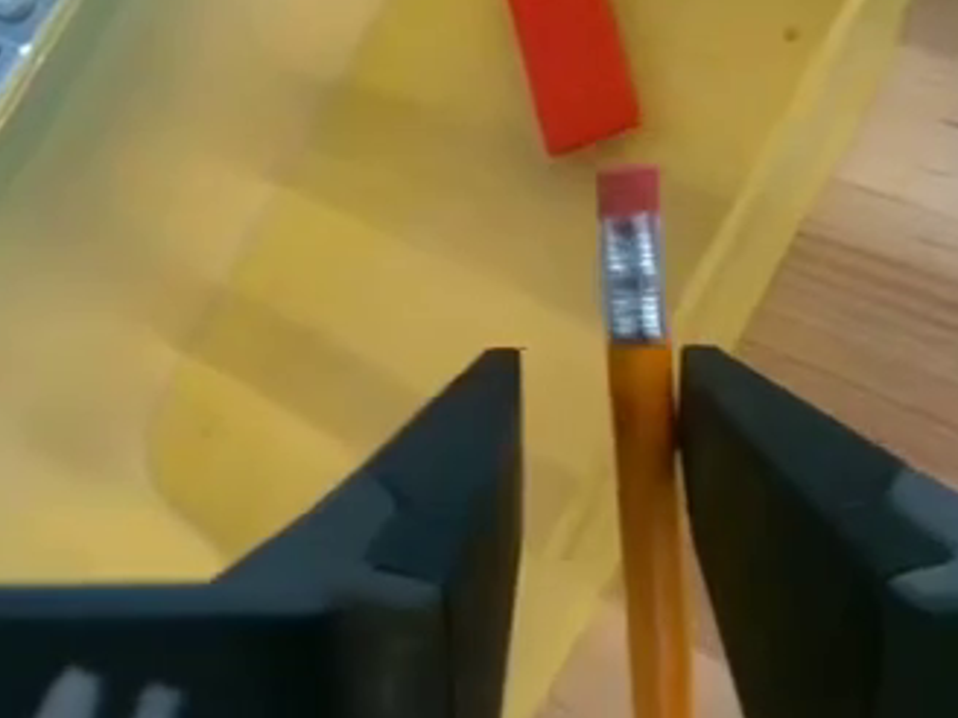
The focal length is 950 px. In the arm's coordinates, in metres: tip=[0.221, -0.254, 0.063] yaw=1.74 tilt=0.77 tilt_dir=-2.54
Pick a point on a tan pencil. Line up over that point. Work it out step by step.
Tan pencil: pixel (641, 430)
Going straight down, the gripper lands at: (613, 382)
Offset right in the image ≈ 0.005 m
Offset up in the image ≈ -0.006 m
Image right, in the arm's axes = (cos(yaw), sin(yaw)) = (cos(1.74), sin(1.74)) = (-0.168, 0.986)
Image up, in the arm's axes = (-sin(yaw), cos(yaw)) = (-0.986, -0.168)
Move = offset right · image right + offset up · image up = 0.005 · (-0.168, 0.986) + (-0.006) · (-0.986, -0.168) = (0.005, 0.006) m
New position = tip + move = (0.221, -0.254) + (0.005, 0.006) = (0.226, -0.248) m
Length of the move = √(0.005² + 0.006²) = 0.008 m
Lined up before the move (within 0.02 m)? 0.008 < 0.02, so yes
